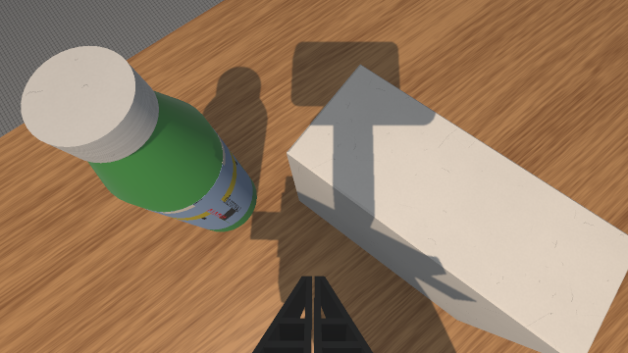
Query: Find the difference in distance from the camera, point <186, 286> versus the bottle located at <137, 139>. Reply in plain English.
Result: The depth gap between the bottle located at <137, 139> and the farther point <186, 286> is 109 millimetres.
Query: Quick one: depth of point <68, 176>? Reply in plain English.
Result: Point <68, 176> sits 220 millimetres from the camera.
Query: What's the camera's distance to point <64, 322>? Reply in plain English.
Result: From the lens, point <64, 322> is about 195 millimetres away.
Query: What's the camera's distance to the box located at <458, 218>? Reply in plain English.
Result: In camera coordinates, the box located at <458, 218> has a depth of 115 millimetres.
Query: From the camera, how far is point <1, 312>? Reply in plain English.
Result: Point <1, 312> has a depth from the camera of 197 millimetres.
